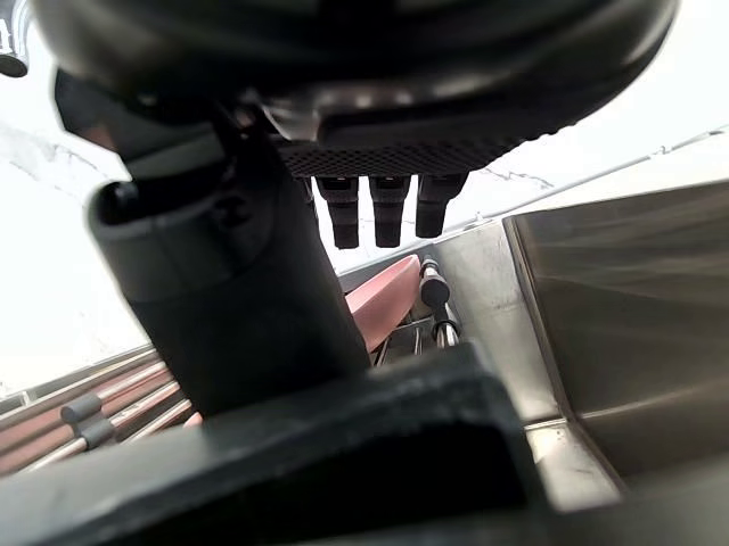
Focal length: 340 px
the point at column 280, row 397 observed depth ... 5.3 centimetres
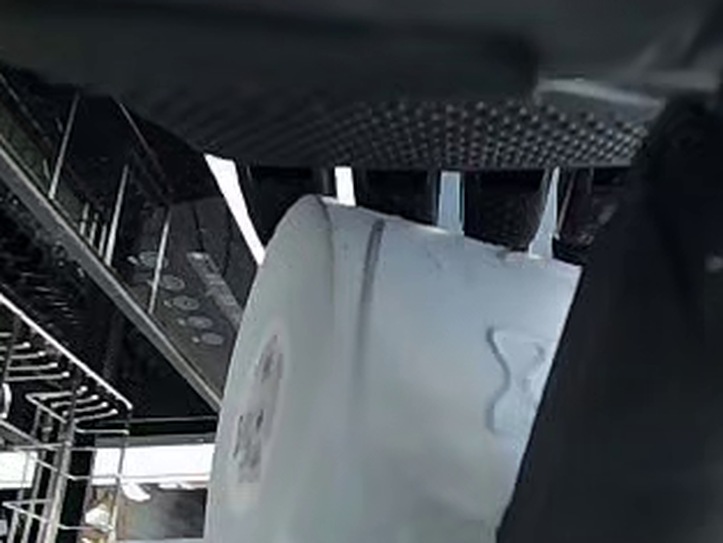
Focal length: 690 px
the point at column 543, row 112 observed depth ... 7.3 centimetres
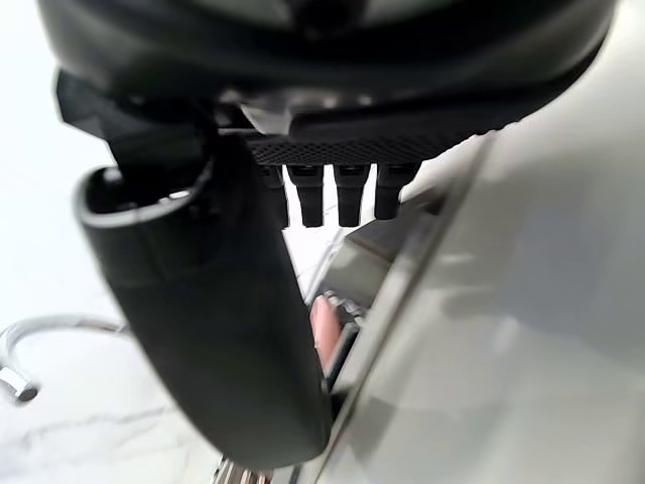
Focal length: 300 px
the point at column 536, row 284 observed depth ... 6.9 centimetres
